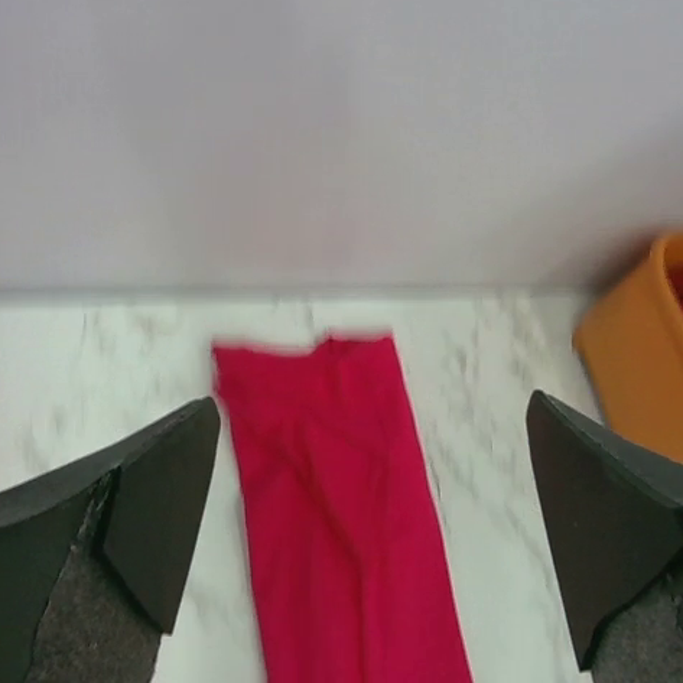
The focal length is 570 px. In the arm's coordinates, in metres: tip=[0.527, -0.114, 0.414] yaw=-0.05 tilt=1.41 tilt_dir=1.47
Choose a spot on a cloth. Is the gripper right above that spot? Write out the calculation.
Cloth: at (344, 539)
Where the gripper would land: (226, 585)
Offset right in the image ≈ 0.099 m
Offset up in the image ≈ 0.042 m
Image right, in the arm's axes = (cos(yaw), sin(yaw)) = (cos(-0.05), sin(-0.05)) = (0.999, -0.050)
Image up, in the arm's axes = (-sin(yaw), cos(yaw)) = (0.050, 0.999)
Move = offset right · image right + offset up · image up = 0.099 · (0.999, -0.050) + 0.042 · (0.050, 0.999) = (0.101, 0.037) m
New position = tip + move = (0.527, -0.114) + (0.101, 0.037) = (0.628, -0.077) m
Length of the move = √(0.101² + 0.037²) = 0.108 m
Lined up (within 0.02 m)? 0.108 ≥ 0.02, so no
